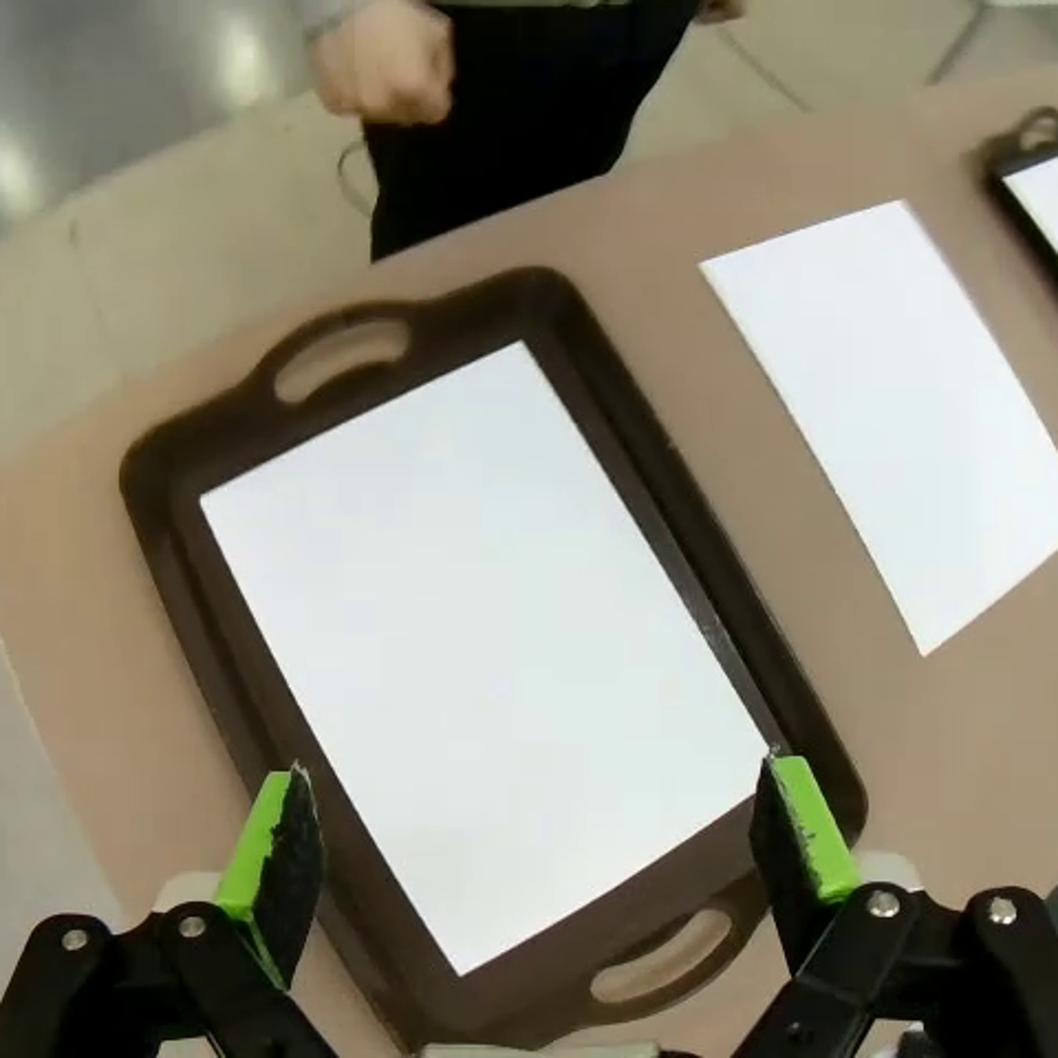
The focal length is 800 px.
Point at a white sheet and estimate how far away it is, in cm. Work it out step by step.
Position in the image: (525, 715)
Endpoints: (353, 421), (622, 880)
Span in pixels = √((622 - 353)² + (880 - 421)²) = 532 px
True span ≈ 29.9 cm
Distance = focal length · true span / span in pixels = 800 · 29.9 / 532 = 45.0 cm
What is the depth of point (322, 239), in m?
1.512
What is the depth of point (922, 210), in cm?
55.4
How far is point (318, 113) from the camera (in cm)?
159.4
